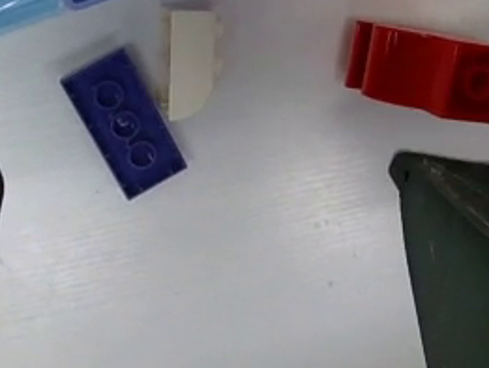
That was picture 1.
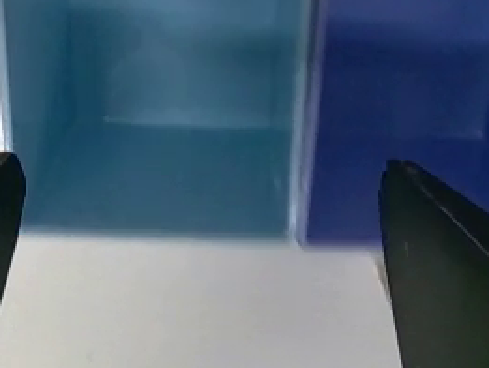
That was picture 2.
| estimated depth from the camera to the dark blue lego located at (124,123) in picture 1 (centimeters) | 33.2 |
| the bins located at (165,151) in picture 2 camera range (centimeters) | 23.6 |
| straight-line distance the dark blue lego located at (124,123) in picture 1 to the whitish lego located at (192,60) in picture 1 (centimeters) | 4.6 |
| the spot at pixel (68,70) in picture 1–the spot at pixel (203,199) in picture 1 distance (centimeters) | 9.1 |
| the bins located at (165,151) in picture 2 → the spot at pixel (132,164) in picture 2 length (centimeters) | 1.4 |
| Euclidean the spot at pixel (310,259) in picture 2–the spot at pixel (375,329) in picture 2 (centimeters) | 4.2 |
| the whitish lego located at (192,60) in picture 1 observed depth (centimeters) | 30.9 |
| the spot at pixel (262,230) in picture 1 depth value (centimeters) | 37.6 |
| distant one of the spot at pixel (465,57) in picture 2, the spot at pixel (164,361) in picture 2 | spot at pixel (164,361) in picture 2 |
